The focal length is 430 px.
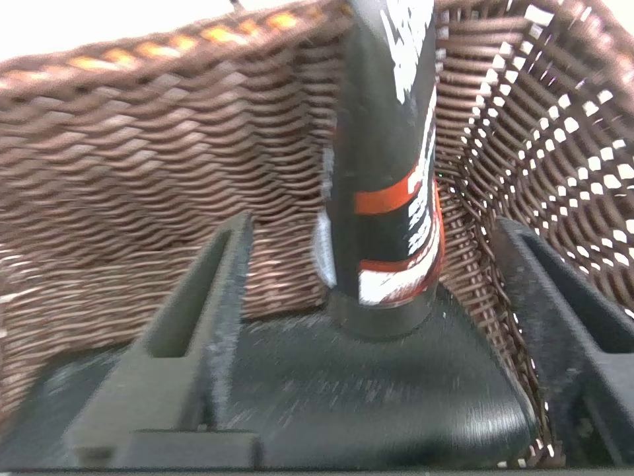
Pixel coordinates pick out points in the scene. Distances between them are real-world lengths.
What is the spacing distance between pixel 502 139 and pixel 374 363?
0.331 feet

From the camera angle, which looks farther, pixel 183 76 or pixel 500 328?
pixel 500 328

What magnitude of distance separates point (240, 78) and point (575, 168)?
0.115 m

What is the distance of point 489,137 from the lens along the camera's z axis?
0.560 ft

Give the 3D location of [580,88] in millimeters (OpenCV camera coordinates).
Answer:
(83, -47, 129)

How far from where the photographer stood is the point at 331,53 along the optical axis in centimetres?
13.8

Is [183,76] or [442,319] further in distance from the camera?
[442,319]

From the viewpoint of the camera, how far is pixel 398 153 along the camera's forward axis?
93 mm

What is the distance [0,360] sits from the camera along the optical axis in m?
0.205

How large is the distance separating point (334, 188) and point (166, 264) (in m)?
0.134

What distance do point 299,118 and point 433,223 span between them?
0.070m

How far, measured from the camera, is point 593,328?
0.087 m

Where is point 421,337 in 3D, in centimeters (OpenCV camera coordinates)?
(3.9, 3.7, 15.7)

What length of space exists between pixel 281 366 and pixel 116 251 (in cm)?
11.3

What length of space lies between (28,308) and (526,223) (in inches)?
9.23

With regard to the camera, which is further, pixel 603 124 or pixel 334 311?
pixel 334 311

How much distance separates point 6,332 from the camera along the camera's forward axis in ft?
0.690

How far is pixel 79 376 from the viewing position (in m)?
0.161

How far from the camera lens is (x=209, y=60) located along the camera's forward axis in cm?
13.4

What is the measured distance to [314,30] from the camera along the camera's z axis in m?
0.130

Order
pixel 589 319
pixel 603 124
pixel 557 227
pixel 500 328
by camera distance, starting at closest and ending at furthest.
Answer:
pixel 589 319 → pixel 603 124 → pixel 557 227 → pixel 500 328

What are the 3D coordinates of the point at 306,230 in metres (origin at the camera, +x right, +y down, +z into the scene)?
(-0.005, -0.004, 0.210)

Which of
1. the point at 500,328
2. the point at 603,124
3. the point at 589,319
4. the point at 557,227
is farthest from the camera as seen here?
the point at 500,328
